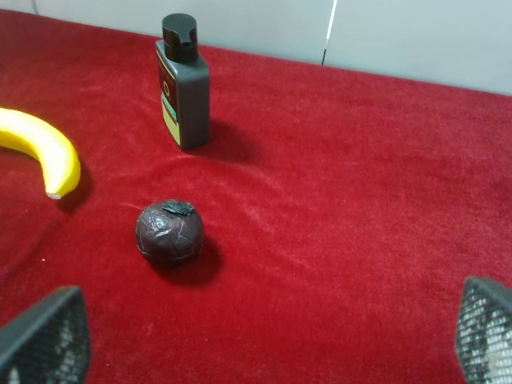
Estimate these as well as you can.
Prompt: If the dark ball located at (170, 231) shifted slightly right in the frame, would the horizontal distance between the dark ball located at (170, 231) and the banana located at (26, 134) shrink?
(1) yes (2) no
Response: (2)

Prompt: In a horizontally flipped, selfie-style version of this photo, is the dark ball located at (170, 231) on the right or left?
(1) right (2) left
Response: (1)

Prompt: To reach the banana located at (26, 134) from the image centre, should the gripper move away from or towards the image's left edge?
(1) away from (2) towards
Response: (2)

